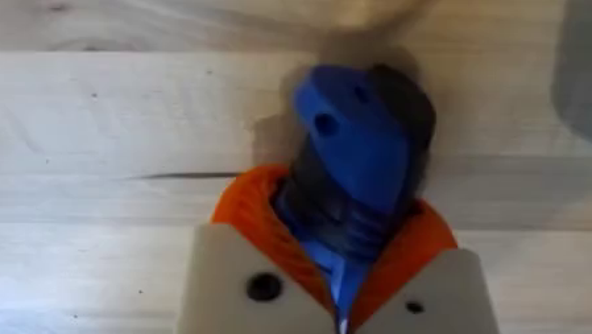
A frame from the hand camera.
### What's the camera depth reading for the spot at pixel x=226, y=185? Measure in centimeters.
roughly 20.6cm

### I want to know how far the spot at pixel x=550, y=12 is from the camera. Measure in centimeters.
roughly 13.9cm

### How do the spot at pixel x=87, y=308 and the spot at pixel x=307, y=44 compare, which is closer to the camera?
the spot at pixel x=307, y=44

